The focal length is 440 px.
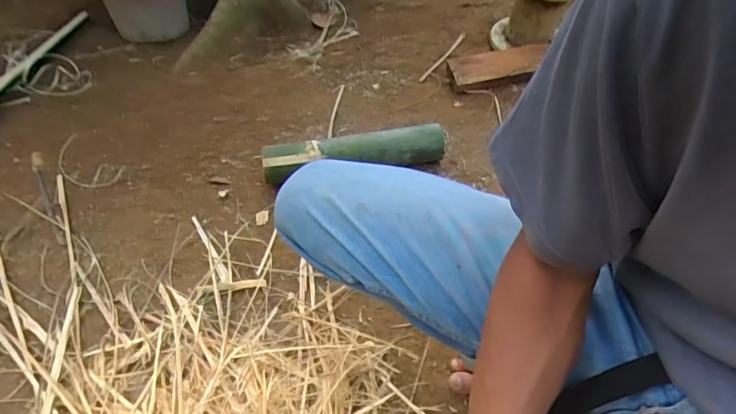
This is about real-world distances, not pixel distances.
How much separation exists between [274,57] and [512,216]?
1093mm

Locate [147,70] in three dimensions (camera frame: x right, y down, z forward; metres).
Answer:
(-0.627, -0.388, 1.238)

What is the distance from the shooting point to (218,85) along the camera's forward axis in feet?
3.916

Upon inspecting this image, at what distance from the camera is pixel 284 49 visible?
4.445 feet

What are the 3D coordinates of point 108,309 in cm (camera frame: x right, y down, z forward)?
(-43.2, 16.9, 72.3)

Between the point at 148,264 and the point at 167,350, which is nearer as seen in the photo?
the point at 167,350

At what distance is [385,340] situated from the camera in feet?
2.298

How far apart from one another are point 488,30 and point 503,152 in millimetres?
1063

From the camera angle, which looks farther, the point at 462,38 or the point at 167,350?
the point at 462,38

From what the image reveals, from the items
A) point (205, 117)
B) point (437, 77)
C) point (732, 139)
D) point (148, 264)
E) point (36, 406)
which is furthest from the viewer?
point (437, 77)

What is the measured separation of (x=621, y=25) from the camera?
0.206 meters

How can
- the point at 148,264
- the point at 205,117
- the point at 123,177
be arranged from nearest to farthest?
the point at 148,264 < the point at 123,177 < the point at 205,117

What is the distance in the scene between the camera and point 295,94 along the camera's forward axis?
3.849ft

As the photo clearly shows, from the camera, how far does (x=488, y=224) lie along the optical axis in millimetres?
455

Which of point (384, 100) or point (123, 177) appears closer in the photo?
point (123, 177)

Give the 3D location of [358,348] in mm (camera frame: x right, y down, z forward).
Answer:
(-14, 218, 670)

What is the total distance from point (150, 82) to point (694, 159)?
1.297 meters

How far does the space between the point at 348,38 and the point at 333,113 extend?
0.443 meters

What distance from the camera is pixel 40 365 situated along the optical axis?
0.656 meters

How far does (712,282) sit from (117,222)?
913mm

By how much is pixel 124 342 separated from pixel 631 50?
74.5 cm

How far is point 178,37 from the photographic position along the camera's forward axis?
140.4cm

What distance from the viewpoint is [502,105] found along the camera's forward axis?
1.080 m
